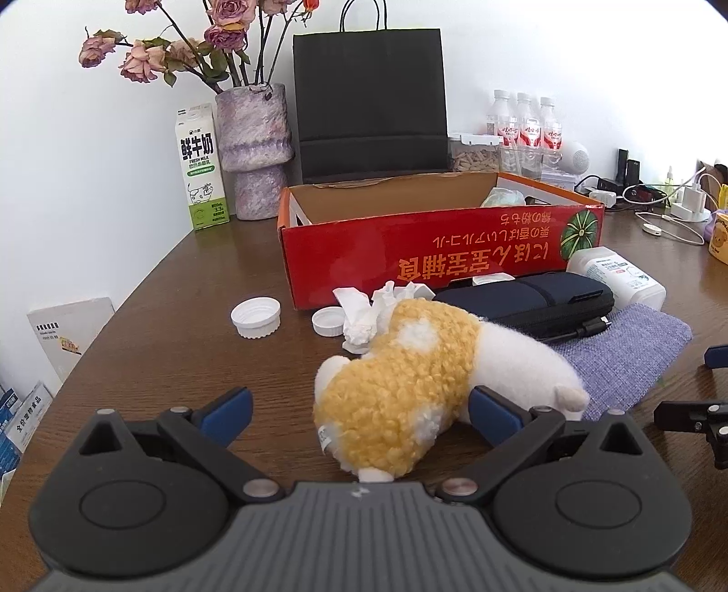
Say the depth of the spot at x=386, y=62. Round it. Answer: Around 46 centimeters.
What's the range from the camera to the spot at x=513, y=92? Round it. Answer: Close to 58 centimeters.
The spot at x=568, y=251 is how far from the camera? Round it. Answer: I'd estimate 30 centimeters.
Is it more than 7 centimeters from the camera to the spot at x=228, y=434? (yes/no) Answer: Yes
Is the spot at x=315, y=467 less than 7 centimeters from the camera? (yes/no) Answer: No
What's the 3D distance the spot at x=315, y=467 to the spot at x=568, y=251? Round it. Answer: approx 31 centimeters
